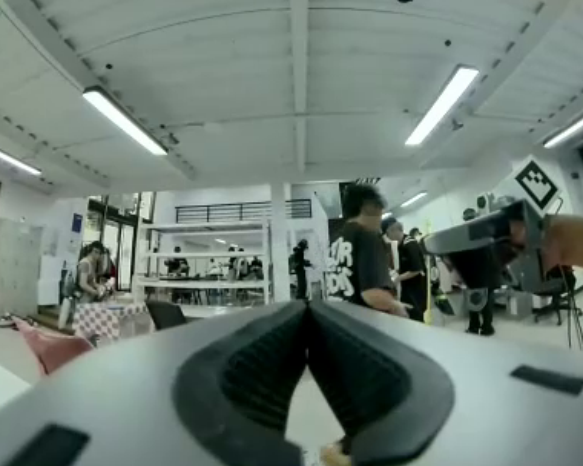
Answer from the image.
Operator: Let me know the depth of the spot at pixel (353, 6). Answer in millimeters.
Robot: 1032
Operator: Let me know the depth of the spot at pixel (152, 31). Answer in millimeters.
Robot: 1103
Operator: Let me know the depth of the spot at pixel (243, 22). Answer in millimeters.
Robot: 1145
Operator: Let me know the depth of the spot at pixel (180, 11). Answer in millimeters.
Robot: 997
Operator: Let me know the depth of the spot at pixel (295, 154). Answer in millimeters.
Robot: 3223
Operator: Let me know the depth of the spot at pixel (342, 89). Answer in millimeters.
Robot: 1880
